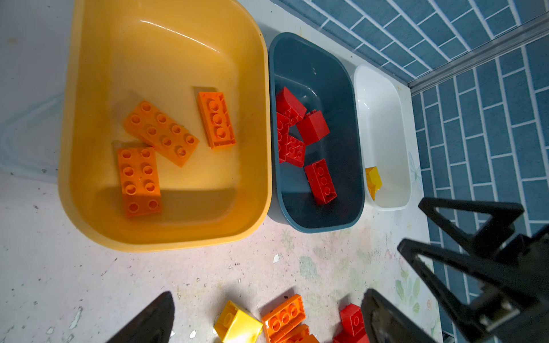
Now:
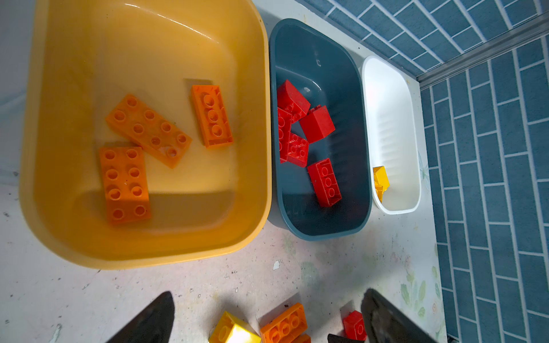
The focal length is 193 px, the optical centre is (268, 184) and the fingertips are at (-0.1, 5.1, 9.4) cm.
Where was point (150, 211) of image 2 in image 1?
[161, 205]
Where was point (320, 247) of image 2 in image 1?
[317, 243]
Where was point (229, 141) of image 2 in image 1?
[232, 143]
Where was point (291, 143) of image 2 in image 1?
[289, 145]
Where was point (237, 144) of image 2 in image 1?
[239, 145]
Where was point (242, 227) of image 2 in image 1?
[244, 221]
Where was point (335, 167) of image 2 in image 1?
[330, 168]
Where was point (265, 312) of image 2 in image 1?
[266, 302]
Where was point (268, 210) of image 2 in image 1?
[268, 206]
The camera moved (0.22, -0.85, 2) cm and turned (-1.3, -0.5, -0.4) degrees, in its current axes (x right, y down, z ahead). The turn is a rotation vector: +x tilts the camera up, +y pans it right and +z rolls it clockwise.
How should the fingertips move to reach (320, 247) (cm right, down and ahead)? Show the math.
Match in image 1: (317, 243)
Lens distortion: small
Corrected for the turn = (317, 243) rotated by (1.3, 0.5, 0.4) degrees = (318, 239)
Disparity in y = 239 - 247 = -8 px, too small to triangulate
Depth ≈ 31.3 cm
Right of the camera ≈ 8.5 cm
Down from the camera ≈ 9.5 cm
Offset = (right, down, depth) - fingertips = (8.5, 9.5, 31.3) - (-0.1, 5.1, 9.4) = (8.6, 4.4, 21.9) cm
If I closed now, would that point be between the fingertips? no
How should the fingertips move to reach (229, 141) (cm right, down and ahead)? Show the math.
Match in image 1: (232, 143)
Lens distortion: small
Corrected for the turn = (232, 143) rotated by (1.3, 0.5, 0.4) degrees = (234, 138)
Disparity in x = 234 - 229 = 5 px, too small to triangulate
Depth ≈ 22.9 cm
Right of the camera ≈ -4.6 cm
Down from the camera ≈ -4.8 cm
Offset = (right, down, depth) - fingertips = (-4.6, -4.8, 22.9) - (-0.1, 5.1, 9.4) = (-4.5, -9.9, 13.5) cm
If I closed now, would that point be between the fingertips? no
